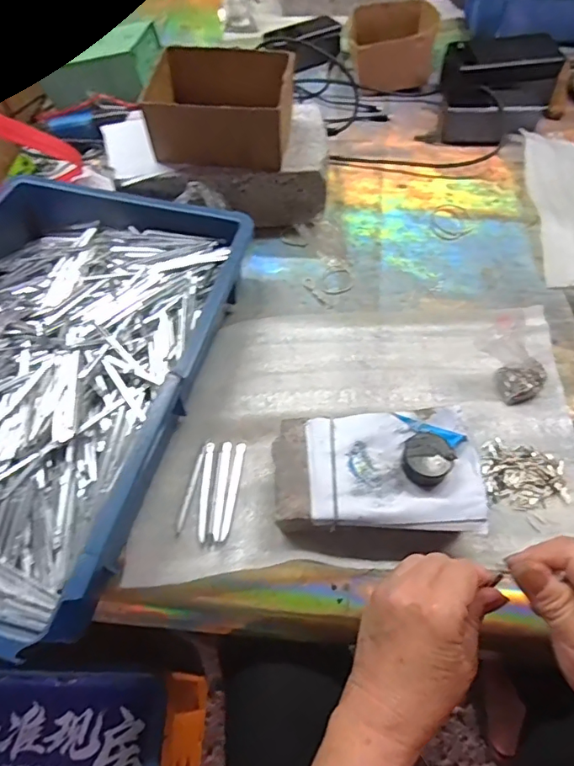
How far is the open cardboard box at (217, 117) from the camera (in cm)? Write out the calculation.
Edge pixels: (140, 105), (292, 105)
Physical span: about 17.2 cm
Span in pixels = 292 - 140 = 152 px
Focal length: about 490 px
Depth = focal length * physical span / span in pixels = 490 * 17.2 / 152 = 55.4 cm
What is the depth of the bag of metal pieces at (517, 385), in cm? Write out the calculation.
Edge pixels: (496, 388), (546, 373)
Physical span: about 5.1 cm
Span in pixels = sqrt((546 - 496)^2 + (388 - 373)^2) = 52 px
Depth = focal length * physical span / span in pixels = 490 * 5.1 / 52 = 48.1 cm
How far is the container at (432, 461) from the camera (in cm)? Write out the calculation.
Edge pixels: (429, 433), (429, 489)
Physical span: about 4.6 cm
Span in pixels = 489 - 433 = 56 px
Depth = focal length * physical span / span in pixels = 490 * 4.6 / 56 = 40.2 cm
